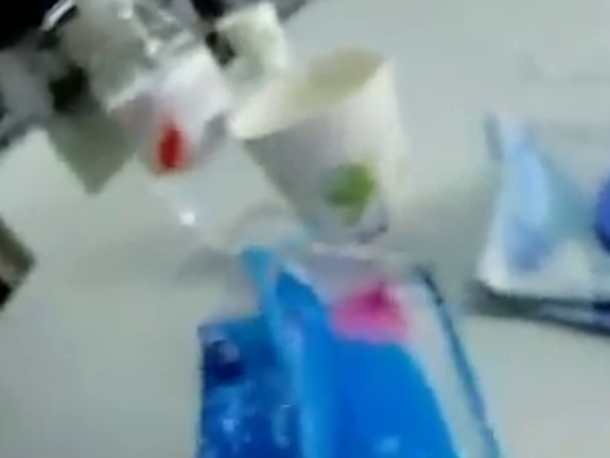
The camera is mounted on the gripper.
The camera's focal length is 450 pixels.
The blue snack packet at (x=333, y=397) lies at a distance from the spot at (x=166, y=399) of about 11 centimetres.
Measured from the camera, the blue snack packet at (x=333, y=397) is 12 centimetres away.
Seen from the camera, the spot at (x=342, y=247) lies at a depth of 21 centimetres.
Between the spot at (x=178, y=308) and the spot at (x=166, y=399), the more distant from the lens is the spot at (x=178, y=308).
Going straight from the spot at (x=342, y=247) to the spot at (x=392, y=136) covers 5 centimetres.
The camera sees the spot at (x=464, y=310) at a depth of 17 centimetres.
